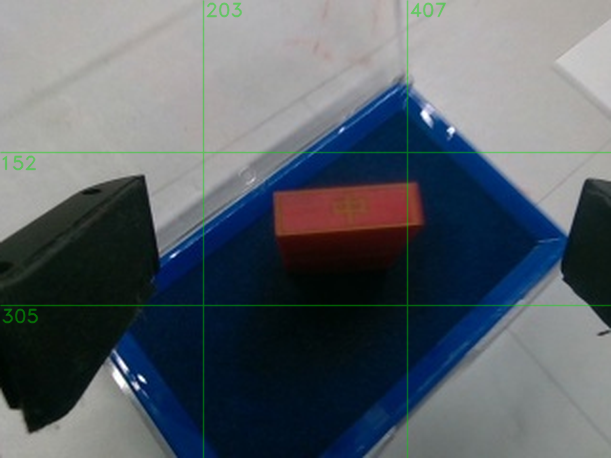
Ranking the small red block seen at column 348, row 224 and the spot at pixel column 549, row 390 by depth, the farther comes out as the spot at pixel column 549, row 390.
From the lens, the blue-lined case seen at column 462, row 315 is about one hundred twenty-four millimetres away.
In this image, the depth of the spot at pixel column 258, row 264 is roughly one hundred thirty-one millimetres.
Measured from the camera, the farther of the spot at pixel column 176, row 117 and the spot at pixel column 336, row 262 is the spot at pixel column 176, row 117.
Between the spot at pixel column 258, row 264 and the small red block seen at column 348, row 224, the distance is forty-seven millimetres.
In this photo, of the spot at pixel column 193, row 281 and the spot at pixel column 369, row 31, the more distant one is the spot at pixel column 369, row 31.
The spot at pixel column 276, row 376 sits one hundred twenty millimetres from the camera.
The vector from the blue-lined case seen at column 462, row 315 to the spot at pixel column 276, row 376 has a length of fifty-nine millimetres.
